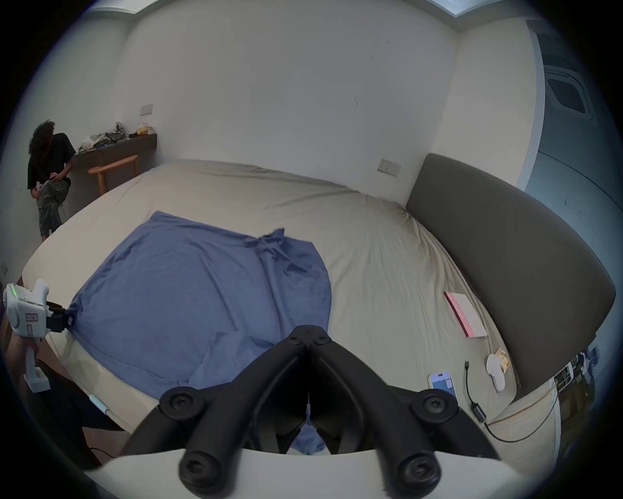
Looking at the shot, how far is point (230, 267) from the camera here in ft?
1.46

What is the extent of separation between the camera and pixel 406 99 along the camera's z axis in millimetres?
917

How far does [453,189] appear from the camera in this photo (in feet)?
2.75

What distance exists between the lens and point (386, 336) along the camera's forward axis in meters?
0.39

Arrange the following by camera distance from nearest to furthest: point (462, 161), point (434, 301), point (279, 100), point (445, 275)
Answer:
point (434, 301)
point (445, 275)
point (462, 161)
point (279, 100)

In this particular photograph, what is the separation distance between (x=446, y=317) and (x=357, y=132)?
1.23 metres

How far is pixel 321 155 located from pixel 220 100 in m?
0.89

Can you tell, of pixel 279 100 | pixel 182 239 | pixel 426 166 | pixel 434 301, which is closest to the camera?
pixel 182 239

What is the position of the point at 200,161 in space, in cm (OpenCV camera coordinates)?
(-88.4, -70.2, 118.0)

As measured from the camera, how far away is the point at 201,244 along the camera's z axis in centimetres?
48.2

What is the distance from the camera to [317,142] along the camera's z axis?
3.830ft

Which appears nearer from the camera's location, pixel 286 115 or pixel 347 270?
pixel 347 270

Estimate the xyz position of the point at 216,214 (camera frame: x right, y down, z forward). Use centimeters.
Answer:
(-35.9, -13.2, 63.1)

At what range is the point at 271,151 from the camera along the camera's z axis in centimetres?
120.5

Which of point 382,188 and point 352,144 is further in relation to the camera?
point 382,188

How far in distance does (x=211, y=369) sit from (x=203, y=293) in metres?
0.18

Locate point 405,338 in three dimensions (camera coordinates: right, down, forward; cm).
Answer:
(23.6, 22.1, 39.1)

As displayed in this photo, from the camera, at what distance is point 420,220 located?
113.7 centimetres

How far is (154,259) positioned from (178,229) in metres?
0.16

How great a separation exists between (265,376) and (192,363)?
298 millimetres

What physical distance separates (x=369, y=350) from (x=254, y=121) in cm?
144.5

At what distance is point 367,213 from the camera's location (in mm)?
996

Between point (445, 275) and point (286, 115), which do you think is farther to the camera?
point (286, 115)
